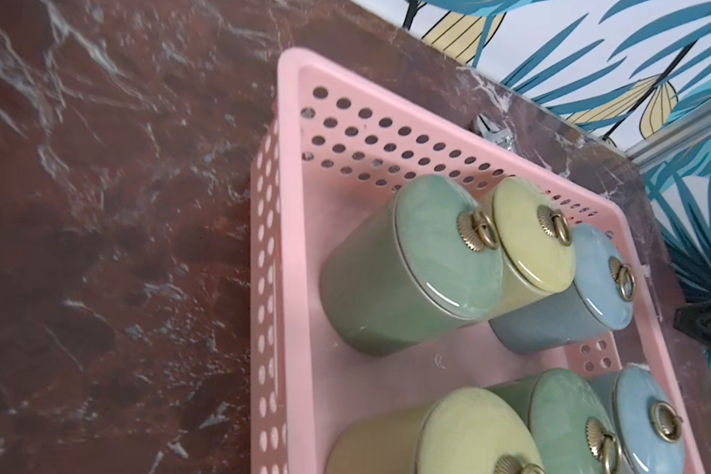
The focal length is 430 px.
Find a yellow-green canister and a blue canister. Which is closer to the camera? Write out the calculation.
Yellow-green canister: pixel (411, 277), depth ≈ 21.0 cm
Blue canister: pixel (585, 311), depth ≈ 30.5 cm
Depths: 21.0 < 30.5
Closer to the camera: yellow-green canister
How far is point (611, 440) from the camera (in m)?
0.231
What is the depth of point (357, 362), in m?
0.274
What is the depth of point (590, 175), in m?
0.594
